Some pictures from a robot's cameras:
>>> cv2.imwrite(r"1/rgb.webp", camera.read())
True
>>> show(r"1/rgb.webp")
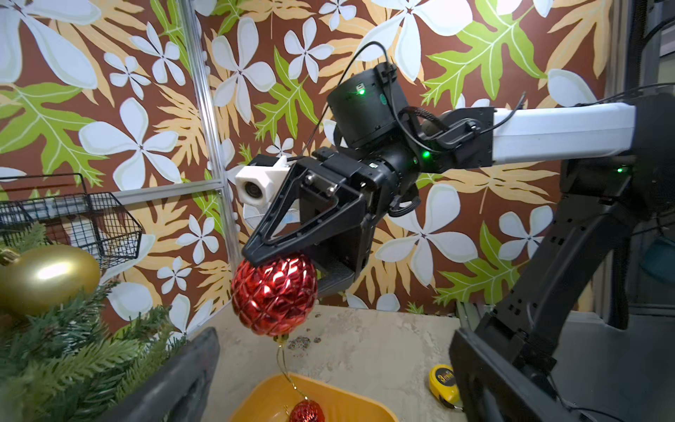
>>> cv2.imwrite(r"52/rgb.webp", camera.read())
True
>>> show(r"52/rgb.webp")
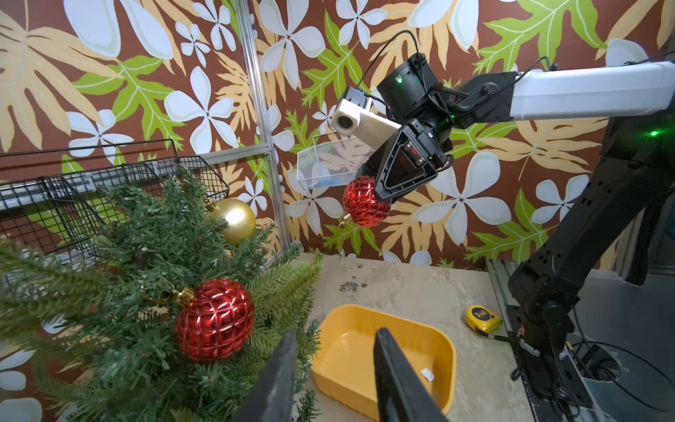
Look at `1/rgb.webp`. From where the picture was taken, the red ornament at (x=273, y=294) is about 13.4 cm away.
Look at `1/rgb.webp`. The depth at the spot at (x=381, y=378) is 45.8 cm.
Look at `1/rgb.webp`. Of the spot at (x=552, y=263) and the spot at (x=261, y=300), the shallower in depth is the spot at (x=261, y=300).
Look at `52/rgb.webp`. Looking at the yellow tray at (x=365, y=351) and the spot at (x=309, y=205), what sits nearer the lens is the yellow tray at (x=365, y=351).
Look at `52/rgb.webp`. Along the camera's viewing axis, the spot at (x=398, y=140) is 26.6 cm out.
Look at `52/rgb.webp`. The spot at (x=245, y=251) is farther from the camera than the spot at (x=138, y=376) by 11.3 cm.
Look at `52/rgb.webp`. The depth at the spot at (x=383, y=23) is 63.2 cm.
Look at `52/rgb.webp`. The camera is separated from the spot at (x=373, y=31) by 64.7 cm.
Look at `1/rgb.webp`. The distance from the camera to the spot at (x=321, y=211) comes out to 17.1 cm.
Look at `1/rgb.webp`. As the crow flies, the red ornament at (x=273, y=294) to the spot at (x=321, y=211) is 6.2 cm.
